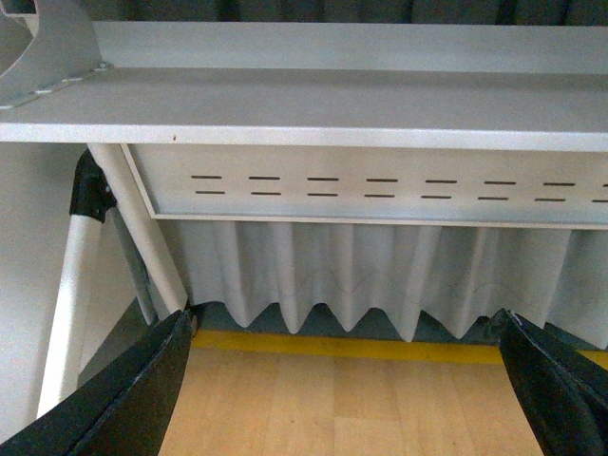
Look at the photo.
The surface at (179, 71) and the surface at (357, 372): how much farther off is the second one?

approximately 213 mm

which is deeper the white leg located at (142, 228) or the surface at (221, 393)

the surface at (221, 393)

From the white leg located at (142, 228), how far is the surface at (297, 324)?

approximately 361 mm

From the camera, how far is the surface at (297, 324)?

approximately 782 mm

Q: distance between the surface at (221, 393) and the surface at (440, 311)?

approximately 475 mm

